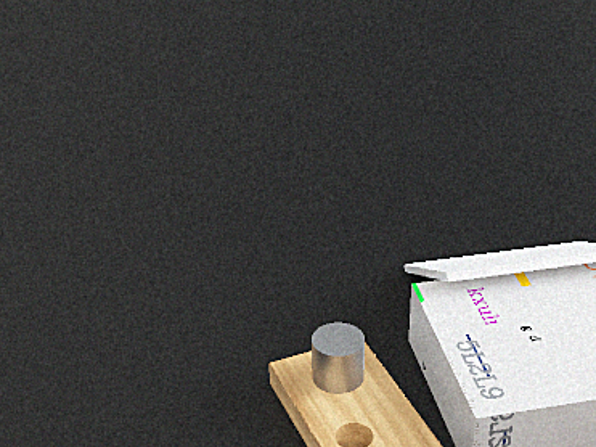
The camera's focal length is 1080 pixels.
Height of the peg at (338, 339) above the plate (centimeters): 2.2
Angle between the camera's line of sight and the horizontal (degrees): 33
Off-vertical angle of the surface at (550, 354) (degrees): 90
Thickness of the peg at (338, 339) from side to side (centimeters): 2.4
